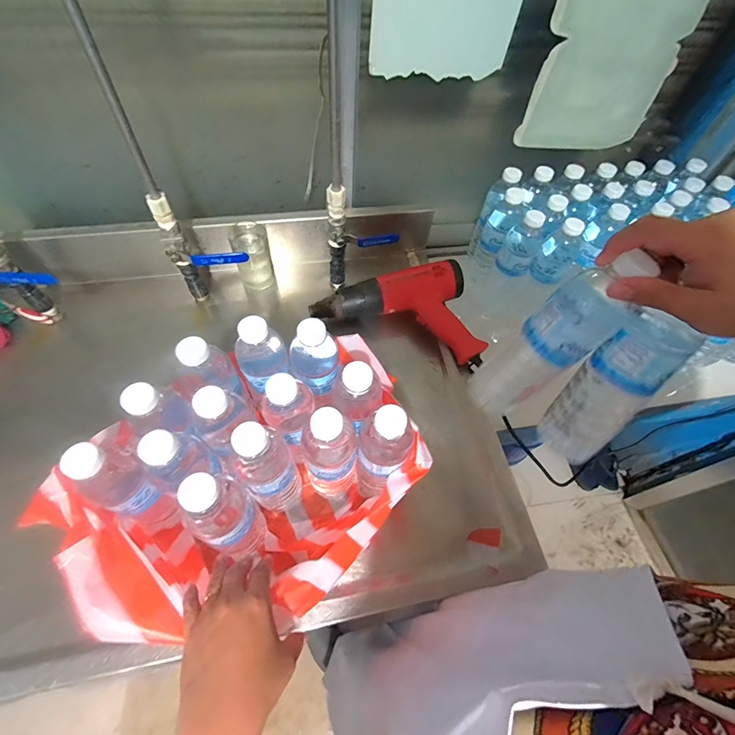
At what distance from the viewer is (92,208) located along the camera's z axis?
689mm

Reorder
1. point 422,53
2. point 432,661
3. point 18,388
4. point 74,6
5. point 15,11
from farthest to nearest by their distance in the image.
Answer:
point 18,388, point 15,11, point 422,53, point 74,6, point 432,661

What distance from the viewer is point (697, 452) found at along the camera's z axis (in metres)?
1.156

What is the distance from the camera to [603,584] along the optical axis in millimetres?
277

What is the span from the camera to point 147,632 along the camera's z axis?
1.096 feet

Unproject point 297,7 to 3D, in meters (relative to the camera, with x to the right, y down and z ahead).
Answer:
(-0.117, -0.603, 0.632)

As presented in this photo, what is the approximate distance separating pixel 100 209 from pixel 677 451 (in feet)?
5.571

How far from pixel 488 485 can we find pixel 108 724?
1.342m

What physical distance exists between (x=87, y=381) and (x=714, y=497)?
217.1 cm

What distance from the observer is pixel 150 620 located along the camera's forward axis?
0.338 metres

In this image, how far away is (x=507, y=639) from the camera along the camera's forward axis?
27.1 cm

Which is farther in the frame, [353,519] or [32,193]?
[32,193]

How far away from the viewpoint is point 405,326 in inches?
26.84

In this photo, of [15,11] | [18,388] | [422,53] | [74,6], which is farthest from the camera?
[18,388]

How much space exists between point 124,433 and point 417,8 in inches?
25.09

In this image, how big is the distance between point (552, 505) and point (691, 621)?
127.7 cm

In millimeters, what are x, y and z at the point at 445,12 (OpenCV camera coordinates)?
(103, -467, 496)

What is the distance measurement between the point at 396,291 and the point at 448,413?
221mm

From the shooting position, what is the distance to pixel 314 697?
1.044 m

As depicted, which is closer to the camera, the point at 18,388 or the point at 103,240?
the point at 103,240

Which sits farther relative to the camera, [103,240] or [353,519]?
[103,240]

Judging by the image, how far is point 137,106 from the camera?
56.7 centimetres

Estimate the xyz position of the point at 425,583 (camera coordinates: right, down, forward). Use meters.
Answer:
(0.072, 0.268, 0.469)
